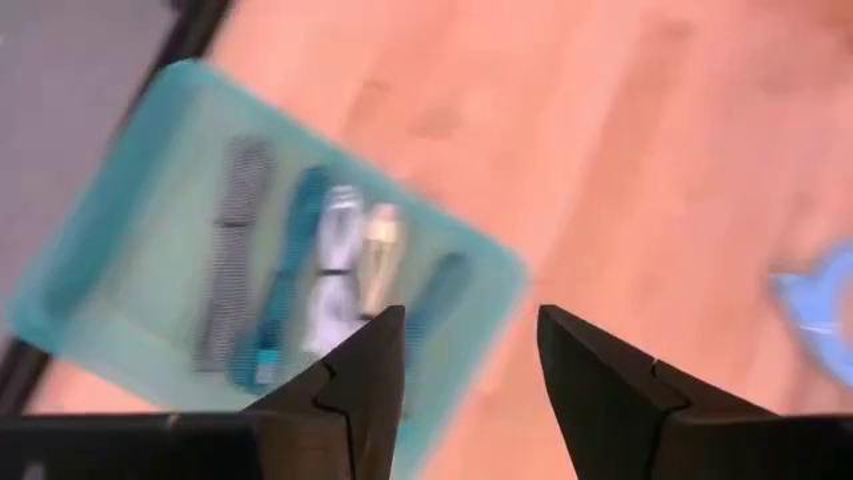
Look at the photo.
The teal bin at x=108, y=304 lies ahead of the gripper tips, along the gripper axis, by 17.5 cm.
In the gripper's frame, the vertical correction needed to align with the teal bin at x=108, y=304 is 8.9 cm down.
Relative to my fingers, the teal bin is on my left.
